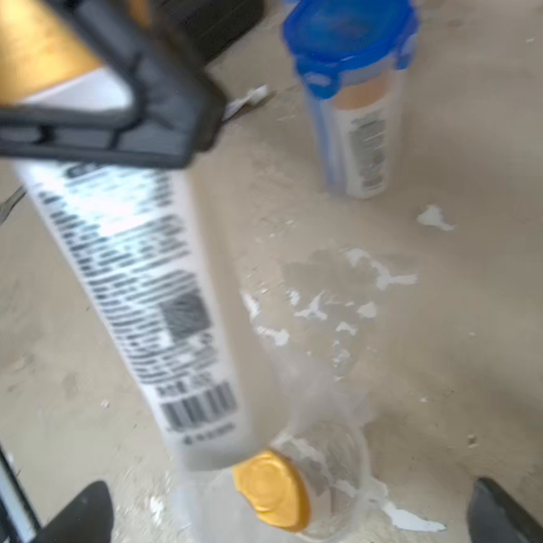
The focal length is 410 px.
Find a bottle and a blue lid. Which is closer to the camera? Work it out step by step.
Bottle: at (128, 219), depth ≈ 9.5 cm
Blue lid: at (353, 22), depth ≈ 27.1 cm
Depths: 9.5 < 27.1
Closer: bottle
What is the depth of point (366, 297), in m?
0.339
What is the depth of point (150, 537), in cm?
29.4
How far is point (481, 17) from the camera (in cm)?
46.0
